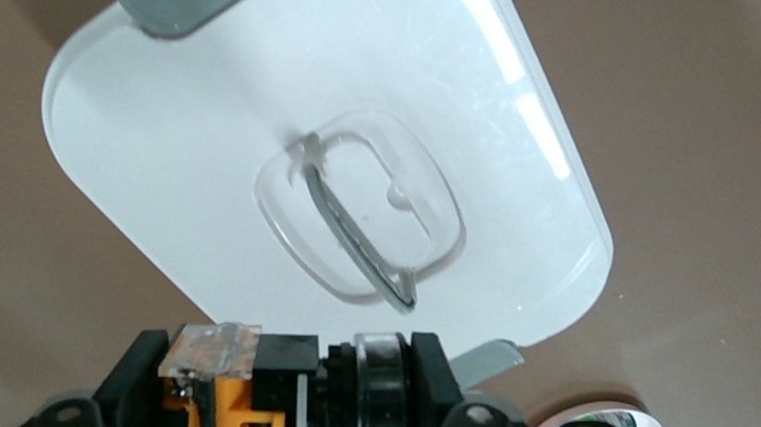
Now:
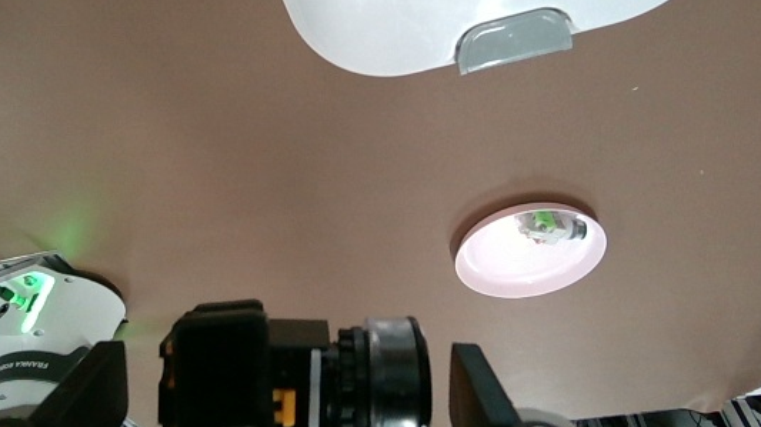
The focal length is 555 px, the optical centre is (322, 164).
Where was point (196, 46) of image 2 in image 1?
hidden
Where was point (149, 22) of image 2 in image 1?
hidden
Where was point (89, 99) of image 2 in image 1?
hidden
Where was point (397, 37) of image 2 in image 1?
hidden
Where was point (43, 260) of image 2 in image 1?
out of view
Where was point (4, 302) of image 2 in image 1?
out of view
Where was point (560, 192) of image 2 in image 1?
[595, 391]
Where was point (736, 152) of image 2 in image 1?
[745, 316]
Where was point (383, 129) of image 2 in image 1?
hidden
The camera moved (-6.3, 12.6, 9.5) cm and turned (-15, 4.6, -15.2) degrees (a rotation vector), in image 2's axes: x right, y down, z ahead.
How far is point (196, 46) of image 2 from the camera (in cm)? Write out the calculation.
Match in image 1: hidden, so can't triangulate
Depth: about 49.6 cm
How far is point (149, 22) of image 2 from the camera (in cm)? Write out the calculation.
Match in image 1: hidden, so can't triangulate
Depth: about 47.9 cm
